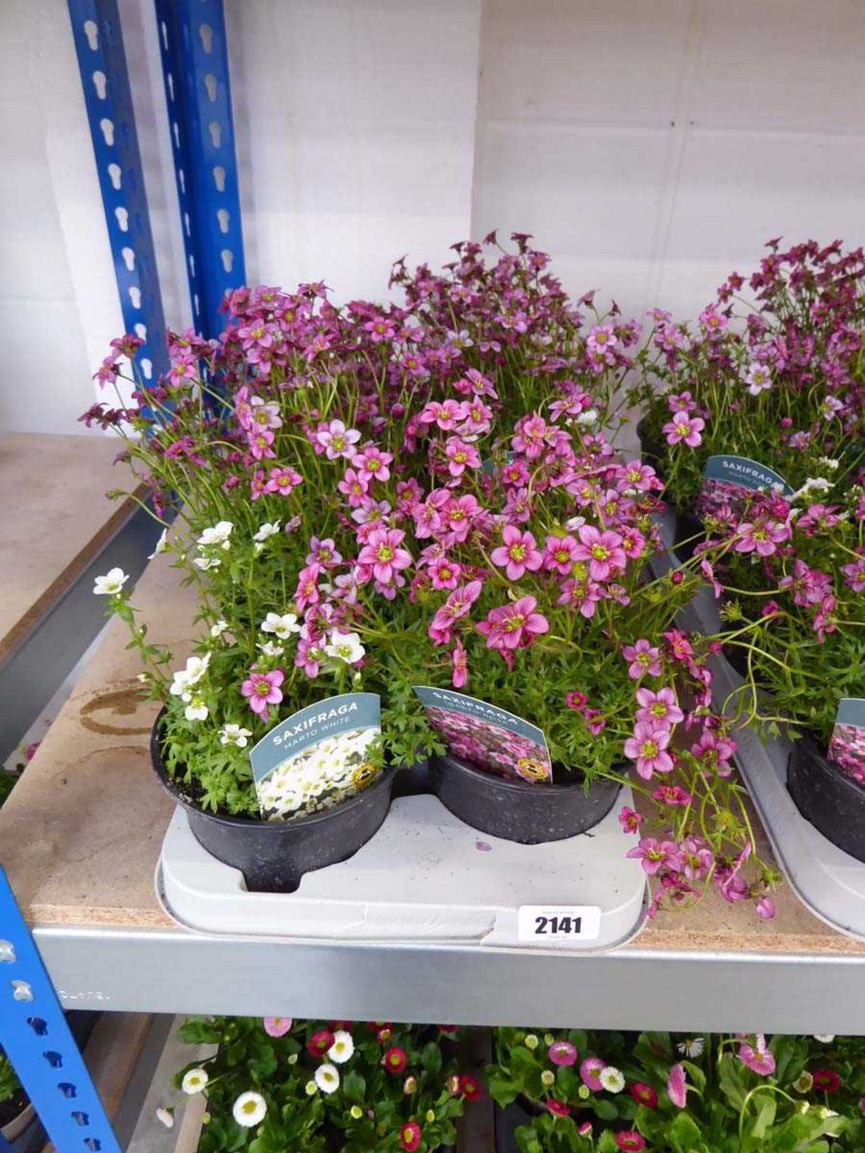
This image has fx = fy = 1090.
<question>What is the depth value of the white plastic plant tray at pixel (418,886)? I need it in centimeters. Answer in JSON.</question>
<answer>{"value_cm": 51.8}</answer>
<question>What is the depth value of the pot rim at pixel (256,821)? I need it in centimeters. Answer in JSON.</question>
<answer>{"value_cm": 49.6}</answer>
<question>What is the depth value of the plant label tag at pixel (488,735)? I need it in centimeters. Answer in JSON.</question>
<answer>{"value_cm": 50.7}</answer>
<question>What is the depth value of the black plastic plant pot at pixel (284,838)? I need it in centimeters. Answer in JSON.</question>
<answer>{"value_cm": 50.3}</answer>
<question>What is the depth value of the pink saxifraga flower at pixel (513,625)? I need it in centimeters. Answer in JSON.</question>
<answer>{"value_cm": 43.6}</answer>
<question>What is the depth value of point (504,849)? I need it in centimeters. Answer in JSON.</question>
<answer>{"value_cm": 53.8}</answer>
